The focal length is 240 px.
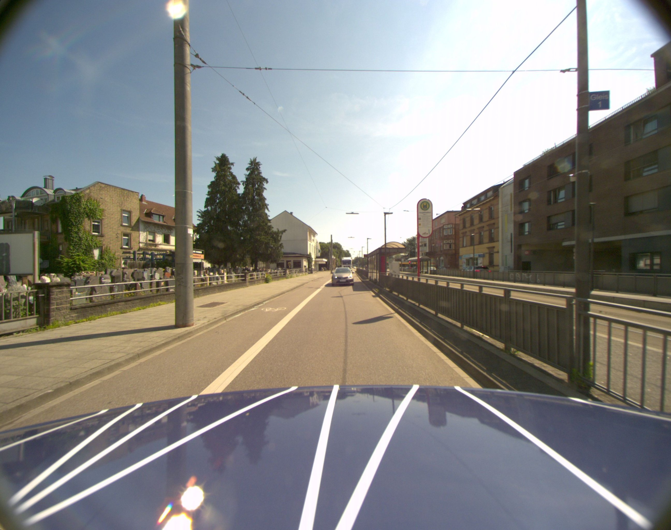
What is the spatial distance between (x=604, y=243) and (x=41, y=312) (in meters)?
41.8

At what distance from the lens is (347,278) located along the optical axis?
1892cm

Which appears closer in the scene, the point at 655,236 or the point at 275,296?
the point at 275,296

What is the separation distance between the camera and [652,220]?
1771 centimetres

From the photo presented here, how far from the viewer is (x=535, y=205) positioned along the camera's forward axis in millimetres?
28965

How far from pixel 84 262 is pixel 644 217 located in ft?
175

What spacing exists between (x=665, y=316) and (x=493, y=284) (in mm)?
10010

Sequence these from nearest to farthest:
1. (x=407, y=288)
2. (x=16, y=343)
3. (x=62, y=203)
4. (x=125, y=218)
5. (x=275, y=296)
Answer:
(x=16, y=343) → (x=407, y=288) → (x=275, y=296) → (x=62, y=203) → (x=125, y=218)

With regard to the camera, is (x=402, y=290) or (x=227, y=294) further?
(x=227, y=294)

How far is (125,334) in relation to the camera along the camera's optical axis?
5.47 metres

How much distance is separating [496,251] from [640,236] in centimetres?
1863

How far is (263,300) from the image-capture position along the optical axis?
11.3 m

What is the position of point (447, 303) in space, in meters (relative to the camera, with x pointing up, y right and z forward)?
(-0.83, 2.56, 5.46)

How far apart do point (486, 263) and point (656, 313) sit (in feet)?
113

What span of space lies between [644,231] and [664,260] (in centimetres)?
251

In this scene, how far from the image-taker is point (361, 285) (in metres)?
19.2

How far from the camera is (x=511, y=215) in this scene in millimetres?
33698

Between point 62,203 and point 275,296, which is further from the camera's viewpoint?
point 62,203

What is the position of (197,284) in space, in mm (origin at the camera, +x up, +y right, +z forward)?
(-900, -7615, 12839)

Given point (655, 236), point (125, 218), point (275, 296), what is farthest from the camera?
point (125, 218)

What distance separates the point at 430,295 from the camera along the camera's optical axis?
662cm

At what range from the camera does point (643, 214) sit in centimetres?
1847

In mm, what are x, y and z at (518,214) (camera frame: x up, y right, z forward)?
(7123, 24568, 31810)
